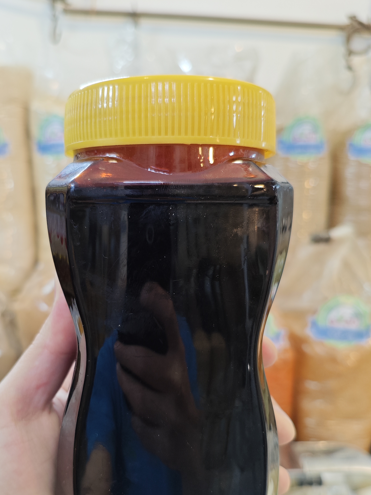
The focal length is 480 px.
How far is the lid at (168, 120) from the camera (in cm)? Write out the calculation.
Edge pixels: (65, 114), (275, 113)
Real size ≈ 7.8 cm
Size in pixels = √((275 − 65)² + (114 − 113)²) = 210 px
Distance from the camera = focal length × real size ÷ size in pixels = 480 × 7.8 ÷ 210 = 17.8 cm
